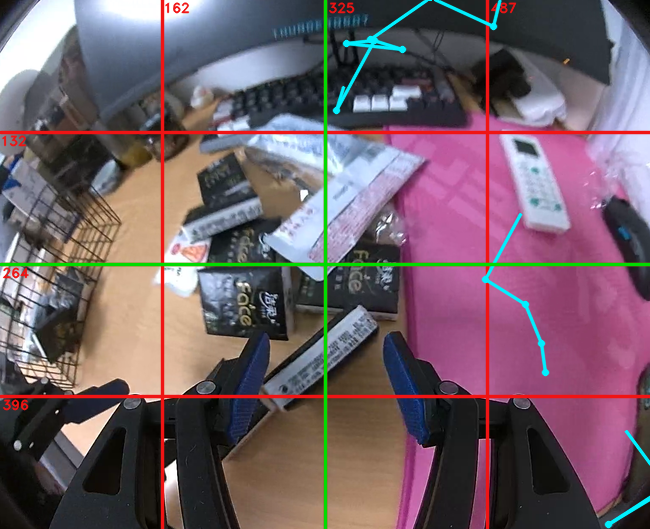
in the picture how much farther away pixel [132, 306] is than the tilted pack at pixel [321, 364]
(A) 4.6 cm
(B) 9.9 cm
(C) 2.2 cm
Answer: B
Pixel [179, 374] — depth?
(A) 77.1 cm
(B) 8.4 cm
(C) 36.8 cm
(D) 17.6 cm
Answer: D
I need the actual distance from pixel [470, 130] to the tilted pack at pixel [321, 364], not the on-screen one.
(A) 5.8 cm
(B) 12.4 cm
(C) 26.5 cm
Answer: C
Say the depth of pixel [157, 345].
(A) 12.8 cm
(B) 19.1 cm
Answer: B
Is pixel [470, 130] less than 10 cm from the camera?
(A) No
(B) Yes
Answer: A
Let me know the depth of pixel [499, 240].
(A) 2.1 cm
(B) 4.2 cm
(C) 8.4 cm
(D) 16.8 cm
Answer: D
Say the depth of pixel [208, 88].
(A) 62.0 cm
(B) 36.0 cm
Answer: B
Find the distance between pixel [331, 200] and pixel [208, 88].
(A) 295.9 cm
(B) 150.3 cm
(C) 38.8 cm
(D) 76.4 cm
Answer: C
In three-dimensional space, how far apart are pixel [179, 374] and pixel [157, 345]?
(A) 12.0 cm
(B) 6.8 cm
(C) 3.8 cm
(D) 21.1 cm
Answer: C
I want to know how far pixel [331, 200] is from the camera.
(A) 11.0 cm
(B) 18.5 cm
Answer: B
